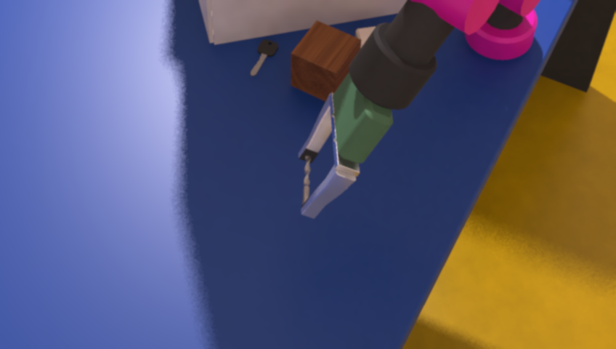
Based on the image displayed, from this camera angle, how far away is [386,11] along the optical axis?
1.285 m

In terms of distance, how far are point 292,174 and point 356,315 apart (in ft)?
0.570

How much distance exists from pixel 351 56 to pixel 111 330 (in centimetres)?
38.1

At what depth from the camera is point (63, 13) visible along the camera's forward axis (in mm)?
1283

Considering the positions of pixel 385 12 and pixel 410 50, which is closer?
pixel 410 50

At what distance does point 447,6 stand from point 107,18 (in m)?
0.527

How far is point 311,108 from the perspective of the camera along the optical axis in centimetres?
120.9

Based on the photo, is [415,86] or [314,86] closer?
[415,86]

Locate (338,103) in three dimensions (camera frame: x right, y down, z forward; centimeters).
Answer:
(2.8, -6.3, 100.3)

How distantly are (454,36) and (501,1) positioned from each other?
96mm

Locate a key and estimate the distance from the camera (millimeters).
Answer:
(264, 53), 1249 millimeters

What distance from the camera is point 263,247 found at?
110.8 cm

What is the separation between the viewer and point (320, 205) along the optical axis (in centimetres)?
100.7

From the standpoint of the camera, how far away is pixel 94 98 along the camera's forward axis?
1212 millimetres

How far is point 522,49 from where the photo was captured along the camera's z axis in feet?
4.085

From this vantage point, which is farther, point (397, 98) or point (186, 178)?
point (186, 178)

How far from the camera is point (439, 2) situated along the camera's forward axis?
0.881 m

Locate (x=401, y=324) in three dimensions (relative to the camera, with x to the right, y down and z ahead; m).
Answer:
(0.088, 0.142, 1.061)
